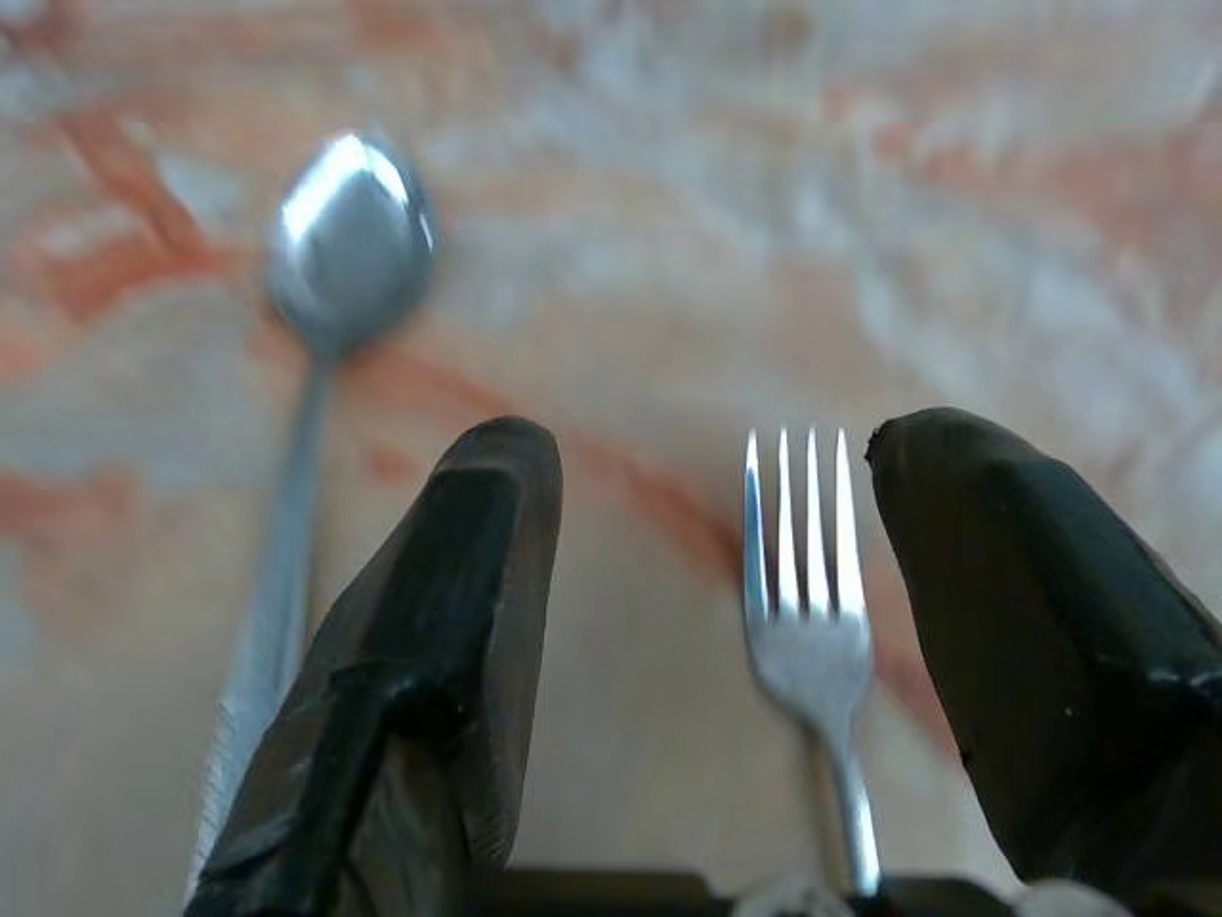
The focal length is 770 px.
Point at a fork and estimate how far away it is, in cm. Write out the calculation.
Location: (812, 658)
Endpoints: (754, 667), (872, 657)
Apparent size = sqrt((872 - 754)^2 + (667 - 657)^2) = 118 px
Physical size ≈ 2.0 cm
Depth = focal length * physical size / apparent size = 770 * 2.0 / 118 = 13.1 cm
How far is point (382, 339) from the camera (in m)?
0.170
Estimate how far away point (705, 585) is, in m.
0.138
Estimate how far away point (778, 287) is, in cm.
19.1
